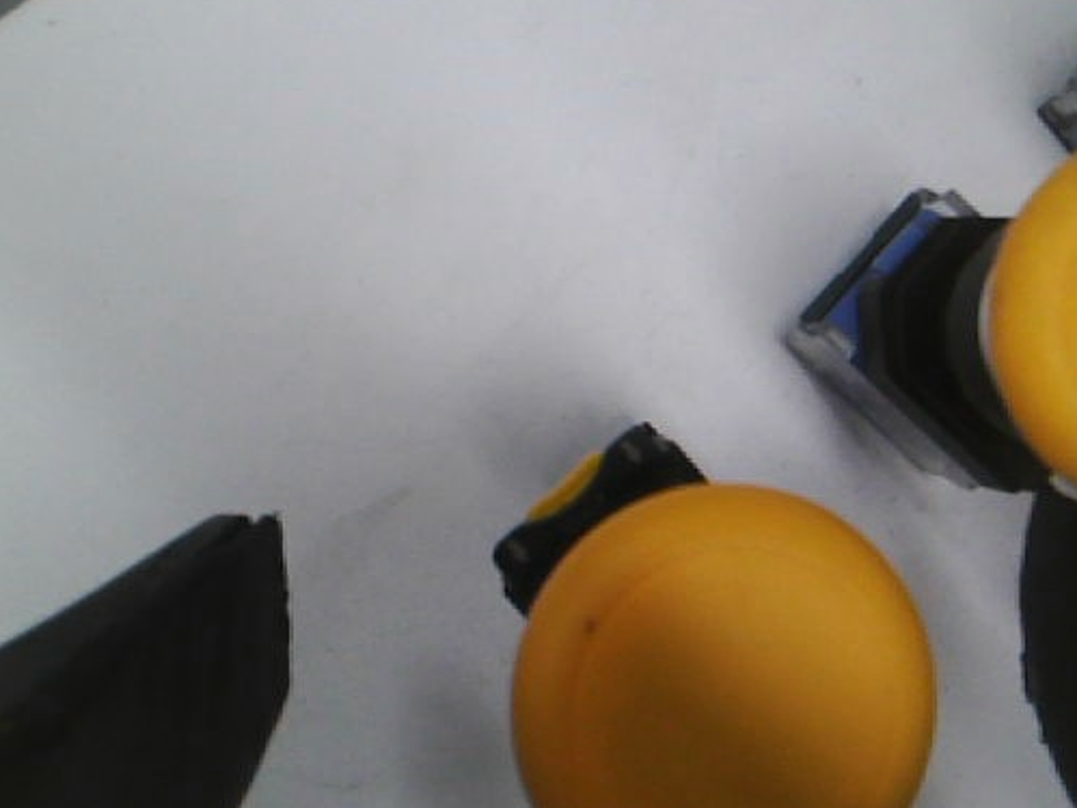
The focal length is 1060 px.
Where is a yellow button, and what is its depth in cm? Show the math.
Pixel: (726, 677)
Opposite edges: (514, 693), (933, 693)
Span in the image = 933 − 514 = 419 px
Actual span ≈ 3.7 cm
Depth = focal length × actual span ÷ span in the image = 1060 × 3.7 ÷ 419 = 9.4 cm
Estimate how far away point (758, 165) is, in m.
0.17
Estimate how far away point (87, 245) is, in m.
0.16
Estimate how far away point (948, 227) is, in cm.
14.3
